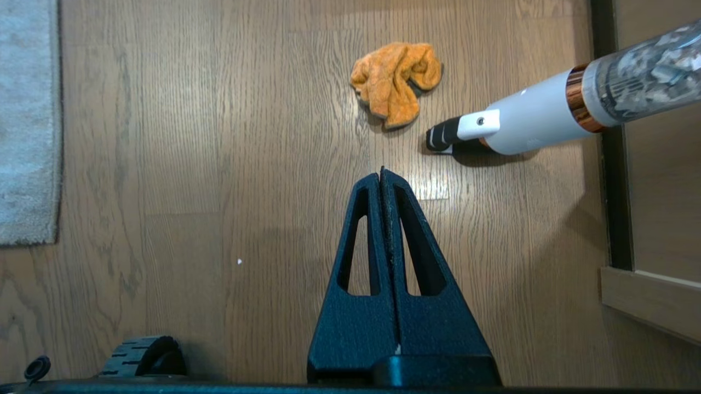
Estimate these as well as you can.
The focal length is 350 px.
1. I'm about to grab the cloth. How wide is it? Tell me briefly.
The cloth has a width of 13.1 cm.
2. Depth reading at the cloth? Tell me briefly.
Along the camera's viewing axis, the cloth is 53.4 cm out.
